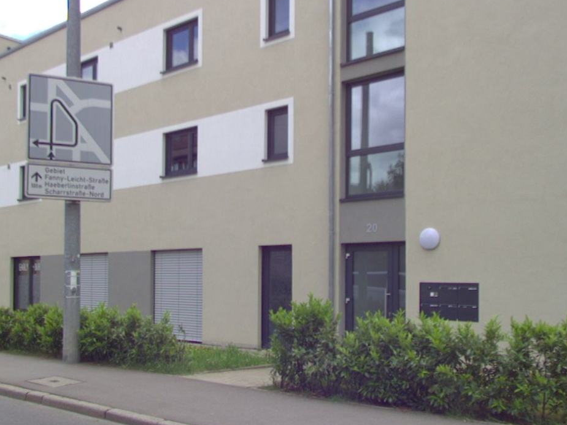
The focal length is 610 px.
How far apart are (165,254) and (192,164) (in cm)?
406

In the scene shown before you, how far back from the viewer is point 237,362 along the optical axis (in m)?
10.6

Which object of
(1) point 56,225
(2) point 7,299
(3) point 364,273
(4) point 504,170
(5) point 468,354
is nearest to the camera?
(5) point 468,354

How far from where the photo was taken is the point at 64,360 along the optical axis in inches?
425

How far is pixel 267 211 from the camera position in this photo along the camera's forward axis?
14.6m

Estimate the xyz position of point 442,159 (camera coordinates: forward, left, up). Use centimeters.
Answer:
(1210, -301, 96)

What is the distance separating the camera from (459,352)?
22.0 ft

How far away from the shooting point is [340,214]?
1331 centimetres

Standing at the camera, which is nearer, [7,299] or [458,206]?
[458,206]

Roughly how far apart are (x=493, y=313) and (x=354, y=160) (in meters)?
4.57

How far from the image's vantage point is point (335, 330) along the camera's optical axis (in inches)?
329

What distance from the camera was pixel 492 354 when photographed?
652cm

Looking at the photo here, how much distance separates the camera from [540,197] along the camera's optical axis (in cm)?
1103

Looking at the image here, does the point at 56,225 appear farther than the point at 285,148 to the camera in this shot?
Yes

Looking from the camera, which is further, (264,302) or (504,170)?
(264,302)

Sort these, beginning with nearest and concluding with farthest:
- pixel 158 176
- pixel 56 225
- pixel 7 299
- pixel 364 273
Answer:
pixel 364 273 < pixel 158 176 < pixel 56 225 < pixel 7 299

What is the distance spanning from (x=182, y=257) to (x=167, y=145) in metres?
3.10

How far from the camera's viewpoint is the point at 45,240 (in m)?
20.3

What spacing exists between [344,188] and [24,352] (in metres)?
7.58

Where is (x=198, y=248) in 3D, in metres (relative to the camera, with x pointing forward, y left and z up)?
(15.82, 2.22, -0.90)

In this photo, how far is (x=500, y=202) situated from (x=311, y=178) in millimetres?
4125

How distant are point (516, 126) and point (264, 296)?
6.54 m

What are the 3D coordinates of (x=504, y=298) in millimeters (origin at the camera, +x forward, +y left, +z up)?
(11176, -3930, -1514)
